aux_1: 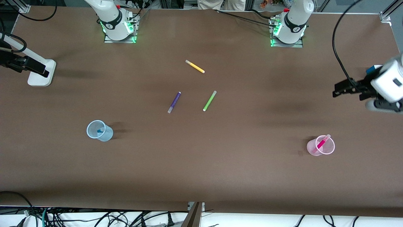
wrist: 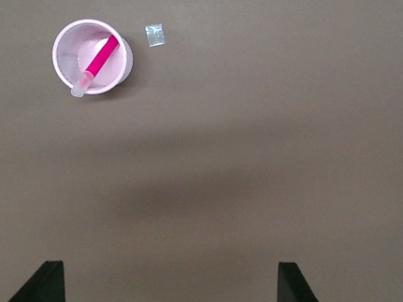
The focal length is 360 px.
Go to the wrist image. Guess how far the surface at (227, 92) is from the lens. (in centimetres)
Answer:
55.0 centimetres
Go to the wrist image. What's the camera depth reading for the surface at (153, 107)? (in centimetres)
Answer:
54.7 centimetres
